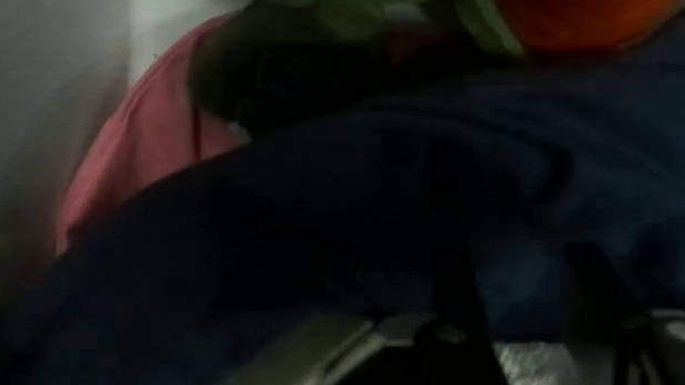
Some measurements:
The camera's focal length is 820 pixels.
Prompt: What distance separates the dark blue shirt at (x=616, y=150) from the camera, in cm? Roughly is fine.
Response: Estimated at 17 centimetres.

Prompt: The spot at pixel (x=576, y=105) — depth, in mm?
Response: That's 175 millimetres.

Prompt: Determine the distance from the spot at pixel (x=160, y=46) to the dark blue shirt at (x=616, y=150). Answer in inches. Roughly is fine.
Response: Estimated: 6 inches.

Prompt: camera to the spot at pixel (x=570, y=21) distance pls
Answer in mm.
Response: Approximately 179 millimetres.

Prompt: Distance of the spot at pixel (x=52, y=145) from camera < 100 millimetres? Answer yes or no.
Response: no

